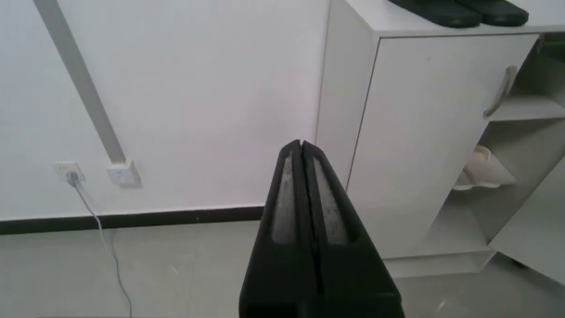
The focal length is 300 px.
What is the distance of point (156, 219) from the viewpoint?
3.148 feet

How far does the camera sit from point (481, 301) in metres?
0.883

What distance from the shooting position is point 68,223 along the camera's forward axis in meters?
0.940

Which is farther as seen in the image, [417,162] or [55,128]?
[55,128]

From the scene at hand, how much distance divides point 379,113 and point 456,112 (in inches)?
5.38

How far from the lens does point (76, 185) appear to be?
842 mm

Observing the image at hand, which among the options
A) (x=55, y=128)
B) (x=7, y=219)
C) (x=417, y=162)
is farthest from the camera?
(x=7, y=219)

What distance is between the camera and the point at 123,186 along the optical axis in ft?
2.863

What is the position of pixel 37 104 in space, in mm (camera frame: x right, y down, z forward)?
(-570, -127, 686)

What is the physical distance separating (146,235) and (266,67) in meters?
0.666

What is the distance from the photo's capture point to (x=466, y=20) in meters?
0.403

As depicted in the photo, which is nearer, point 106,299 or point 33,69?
point 33,69

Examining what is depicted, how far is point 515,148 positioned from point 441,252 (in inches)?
12.65

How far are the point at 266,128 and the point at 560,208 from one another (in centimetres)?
69.0

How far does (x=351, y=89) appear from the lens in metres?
0.516

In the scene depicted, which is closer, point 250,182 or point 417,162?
point 417,162

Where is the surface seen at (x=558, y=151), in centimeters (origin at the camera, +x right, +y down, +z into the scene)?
(56.6, -1.5, 62.8)

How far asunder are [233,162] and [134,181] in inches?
11.12

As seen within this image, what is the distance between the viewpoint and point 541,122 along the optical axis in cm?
67.4

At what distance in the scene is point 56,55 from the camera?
620 mm

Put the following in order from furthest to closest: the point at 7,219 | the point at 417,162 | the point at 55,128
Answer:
1. the point at 7,219
2. the point at 55,128
3. the point at 417,162

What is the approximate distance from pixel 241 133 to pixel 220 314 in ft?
1.585

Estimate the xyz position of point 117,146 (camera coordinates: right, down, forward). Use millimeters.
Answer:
(-432, -32, 777)
